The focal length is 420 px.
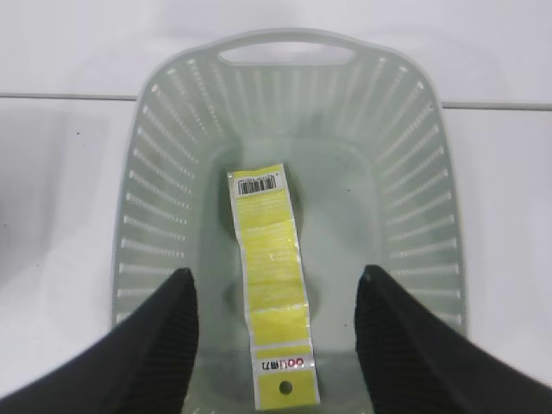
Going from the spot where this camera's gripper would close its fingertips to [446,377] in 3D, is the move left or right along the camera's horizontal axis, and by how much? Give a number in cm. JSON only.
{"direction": "right", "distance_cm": 2.8}

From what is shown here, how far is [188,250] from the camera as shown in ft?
0.894

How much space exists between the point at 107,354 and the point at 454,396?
58mm

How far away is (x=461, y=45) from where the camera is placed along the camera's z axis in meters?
0.303

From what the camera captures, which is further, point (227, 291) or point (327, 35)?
point (327, 35)

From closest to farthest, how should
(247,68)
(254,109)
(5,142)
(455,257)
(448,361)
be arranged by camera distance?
(448,361), (455,257), (247,68), (254,109), (5,142)

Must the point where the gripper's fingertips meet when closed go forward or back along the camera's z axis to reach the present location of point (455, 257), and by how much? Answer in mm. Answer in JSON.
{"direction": "forward", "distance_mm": 74}

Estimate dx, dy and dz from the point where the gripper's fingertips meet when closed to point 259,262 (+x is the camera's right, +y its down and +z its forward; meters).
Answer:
(-0.011, 0.020, 0.147)

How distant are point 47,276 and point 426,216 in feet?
0.790

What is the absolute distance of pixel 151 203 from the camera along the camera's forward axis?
22.9 cm

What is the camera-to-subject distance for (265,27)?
1.024 ft

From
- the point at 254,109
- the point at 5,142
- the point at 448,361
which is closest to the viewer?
the point at 448,361

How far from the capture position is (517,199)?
0.282 meters

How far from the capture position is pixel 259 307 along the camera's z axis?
0.845 feet

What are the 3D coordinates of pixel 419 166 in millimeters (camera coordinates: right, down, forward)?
(76, -13, 228)

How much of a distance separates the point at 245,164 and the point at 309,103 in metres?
0.064

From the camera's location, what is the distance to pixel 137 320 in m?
0.089

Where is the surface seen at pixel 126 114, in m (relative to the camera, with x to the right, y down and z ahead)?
(-0.107, -0.054, 0.301)

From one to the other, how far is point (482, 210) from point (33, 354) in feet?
1.002

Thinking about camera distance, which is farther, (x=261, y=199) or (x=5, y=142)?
(x=5, y=142)

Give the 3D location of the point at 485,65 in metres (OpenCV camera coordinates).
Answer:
(0.146, -0.088, 0.300)

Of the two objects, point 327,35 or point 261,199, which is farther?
point 327,35

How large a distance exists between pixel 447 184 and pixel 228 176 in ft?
0.460

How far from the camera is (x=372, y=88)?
0.774ft

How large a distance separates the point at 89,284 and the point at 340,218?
171 millimetres

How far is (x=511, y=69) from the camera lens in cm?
29.8

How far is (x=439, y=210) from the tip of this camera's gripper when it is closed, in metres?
0.121
